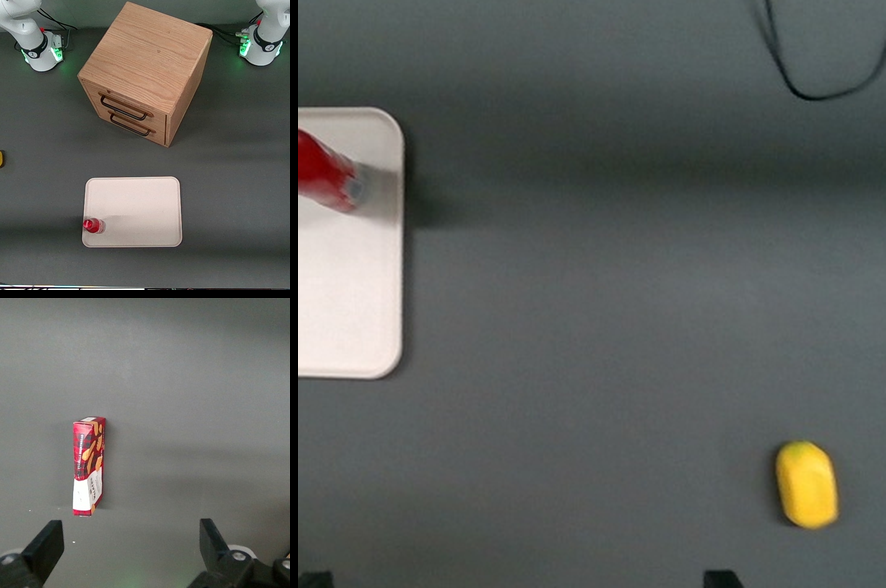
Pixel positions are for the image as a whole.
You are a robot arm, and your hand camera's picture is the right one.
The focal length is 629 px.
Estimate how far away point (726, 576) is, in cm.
12.9
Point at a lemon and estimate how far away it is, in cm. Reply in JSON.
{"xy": [805, 483], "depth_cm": 57.4}
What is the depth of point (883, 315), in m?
0.602
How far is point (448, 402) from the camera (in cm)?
63.8
